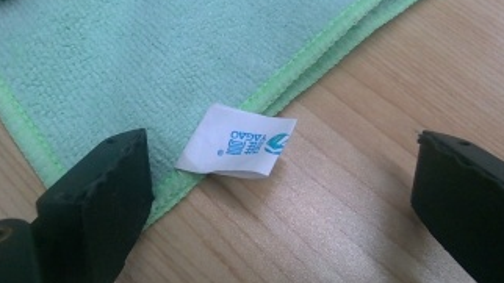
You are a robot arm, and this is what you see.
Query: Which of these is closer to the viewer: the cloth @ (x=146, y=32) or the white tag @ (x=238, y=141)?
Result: The white tag.
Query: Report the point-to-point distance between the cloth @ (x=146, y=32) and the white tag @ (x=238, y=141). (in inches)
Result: 2.5 inches.
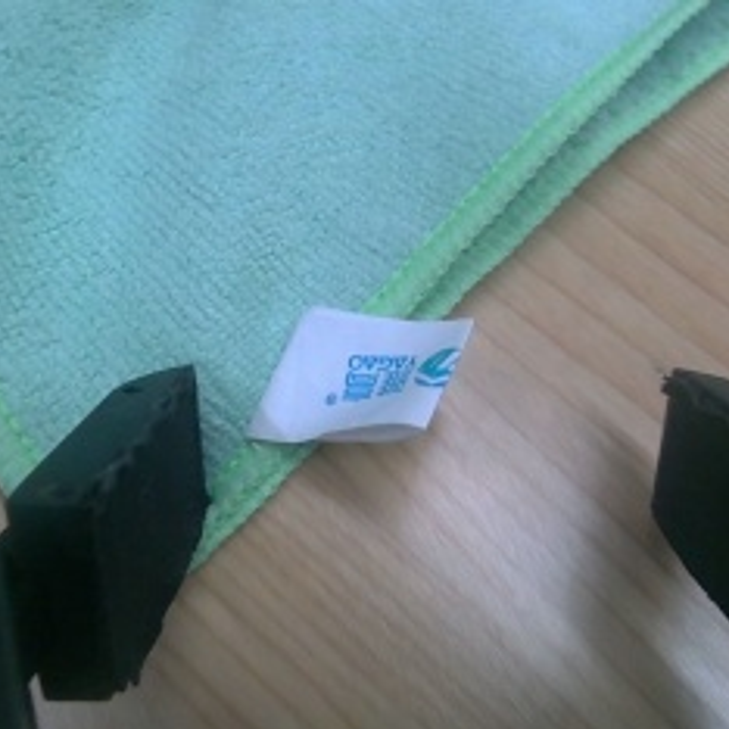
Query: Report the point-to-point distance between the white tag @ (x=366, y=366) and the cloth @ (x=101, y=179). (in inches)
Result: 2.2 inches.
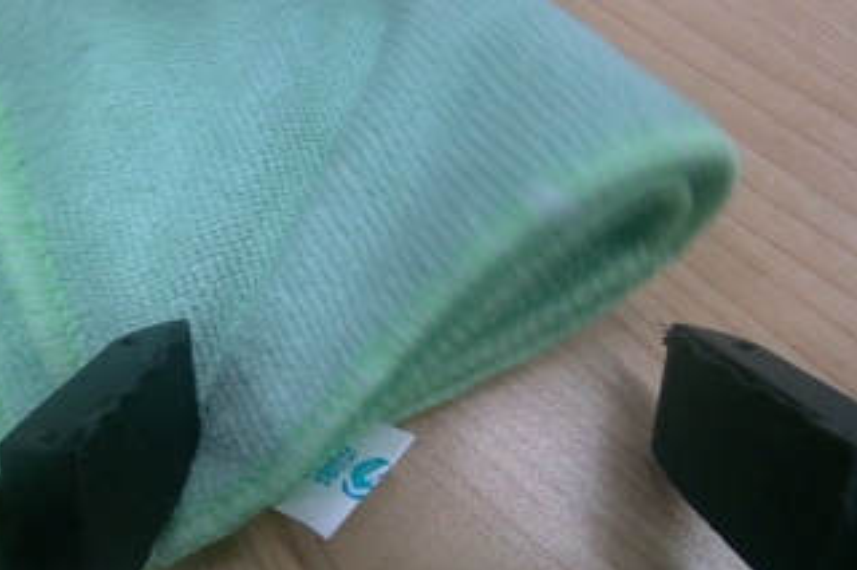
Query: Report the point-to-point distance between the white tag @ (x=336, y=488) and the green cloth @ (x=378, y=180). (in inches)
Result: 2.0 inches.
